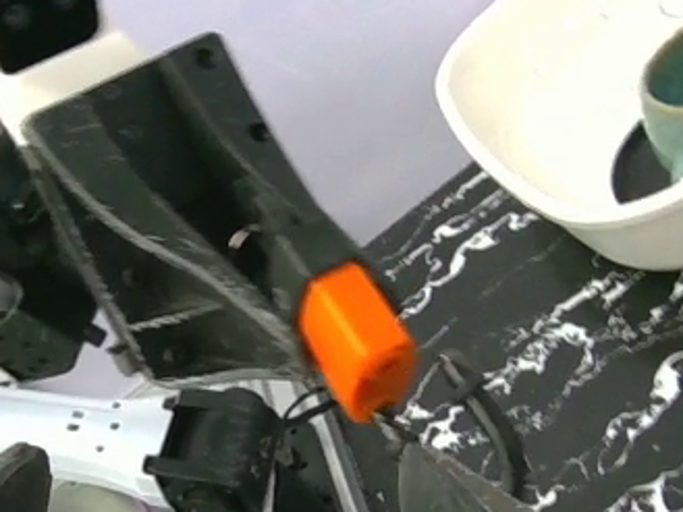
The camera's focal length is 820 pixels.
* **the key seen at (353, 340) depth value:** 7.7 inches
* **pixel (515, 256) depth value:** 25.9 inches
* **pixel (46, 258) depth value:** 14.1 inches
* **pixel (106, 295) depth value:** 10.4 inches
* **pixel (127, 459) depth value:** 19.7 inches
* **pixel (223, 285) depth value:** 9.0 inches
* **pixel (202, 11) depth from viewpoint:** 27.2 inches
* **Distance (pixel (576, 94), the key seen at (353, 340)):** 22.8 inches
